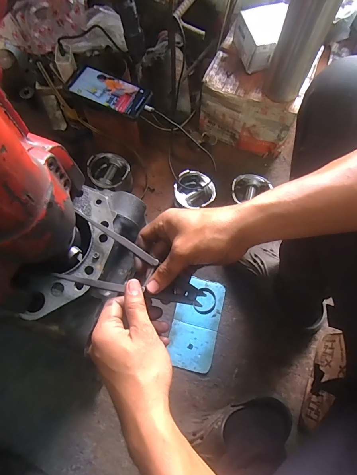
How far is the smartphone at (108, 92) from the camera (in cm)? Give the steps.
Opposite edges: (71, 78), (144, 107)
Physical size across the line of sight ≈ 15.6 cm
Apparent size = √((144 - 71)² + (107 - 78)²) = 79 px
Focal length ≈ 300 px
Depth = focal length × physical size / apparent size = 300 × 15.6 / 79 = 59.2 cm
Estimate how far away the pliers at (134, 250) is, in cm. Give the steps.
Opposite edges: (75, 209), (199, 305)
Physical size across the line of sight ≈ 18.4 cm
Apparent size = √((199 - 75)² + (305 - 209)²) = 157 px
Depth = focal length × physical size / apparent size = 300 × 18.4 / 157 = 35.2 cm
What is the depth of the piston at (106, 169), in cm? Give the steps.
Opposite edges: (86, 171), (130, 171)
Physical size across the line of sight ≈ 10.5 cm
Apparent size = 130 - 86 = 44 px
Depth = focal length × physical size / apparent size = 300 × 10.5 / 44 = 71.6 cm
